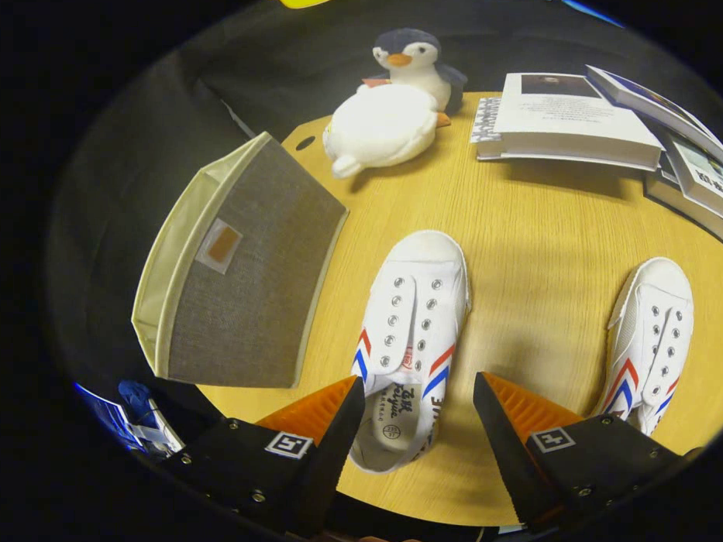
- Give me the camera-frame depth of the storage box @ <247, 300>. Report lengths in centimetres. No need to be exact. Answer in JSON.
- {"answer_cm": 22}
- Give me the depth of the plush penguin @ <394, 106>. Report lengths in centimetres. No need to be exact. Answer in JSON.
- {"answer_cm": 25}
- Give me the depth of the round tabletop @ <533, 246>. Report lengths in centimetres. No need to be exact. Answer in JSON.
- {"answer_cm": 20}
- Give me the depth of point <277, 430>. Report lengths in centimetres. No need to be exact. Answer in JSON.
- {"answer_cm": 8}
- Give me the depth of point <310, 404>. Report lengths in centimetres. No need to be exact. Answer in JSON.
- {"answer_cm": 11}
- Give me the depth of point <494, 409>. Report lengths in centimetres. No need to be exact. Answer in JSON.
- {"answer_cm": 9}
